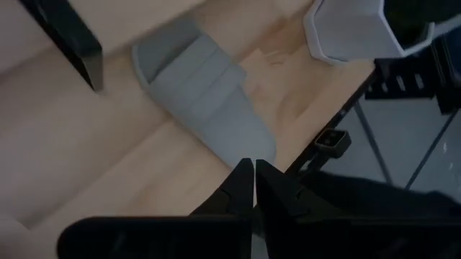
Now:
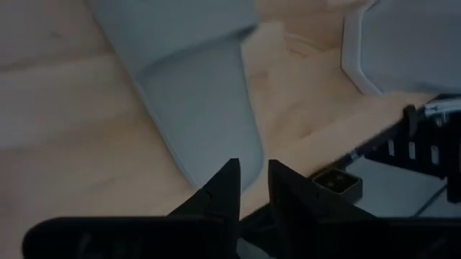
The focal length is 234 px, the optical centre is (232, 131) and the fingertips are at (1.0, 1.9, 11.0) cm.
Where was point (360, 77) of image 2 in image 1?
[326, 58]
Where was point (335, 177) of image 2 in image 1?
[329, 135]
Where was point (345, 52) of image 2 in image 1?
[310, 46]
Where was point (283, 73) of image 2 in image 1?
[271, 80]
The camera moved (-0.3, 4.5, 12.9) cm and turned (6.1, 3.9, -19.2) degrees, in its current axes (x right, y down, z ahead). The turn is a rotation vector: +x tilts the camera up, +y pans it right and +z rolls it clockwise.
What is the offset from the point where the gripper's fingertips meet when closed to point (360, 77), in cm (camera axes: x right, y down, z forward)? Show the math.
Match in image 1: (326, 58)
Lens distortion: small
With the camera's turn undone = (326, 58) rotated by (-6.1, -3.9, 19.2) degrees = (320, 116)
Parallax in x = 320 - 360 = -40 px
Pixels from centre = 320 - 232 = 88 px
Depth = (focal length * move right - pixels from centre * move ahead) / parallax = (234 * (-0.3) - 88 * 12.9) / (-40) = (-70.2 - 1135.2) / (-40) = -1205.4 / (-40) = 30.1 cm
Right of the camera ≈ 16.6 cm
Down from the camera ≈ -7.1 cm
From the fingertips = (right, down, depth) - fingertips = (16.6, -7.1, 30.1) - (1.0, 1.9, 11.0) = (15.6, -9.0, 19.1) cm
Between the fingers? no
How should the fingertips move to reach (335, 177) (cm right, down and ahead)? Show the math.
Match in image 1: (329, 135)
Lens distortion: small
With the camera's turn undone = (329, 135) rotated by (-6.1, -3.9, 19.2) degrees = (302, 188)
Parallax in x = 302 - 335 = -33 px
Pixels from centre = 302 - 232 = 70 px
Depth = (focal length * move right - pixels from centre * move ahead) / parallax = (234 * (-0.3) - 70 * 12.9) / (-33) = (-70.2 - 903) / (-33) = -973.2 / (-33) = 29.5 cm
Right of the camera = (x - centre x) * depth / focal length = (335 - 232) * 29.5 / 234 = 13.0 cm
Down from the camera = (y - centre y) * depth / focal length = (177 - 131) * 29.5 / 234 = 5.8 cm
From the fingertips = (right, down, depth) - fingertips = (13.0, 5.8, 29.5) - (1.0, 1.9, 11.0) = (12.0, 3.9, 18.5) cm
Between the fingers? no
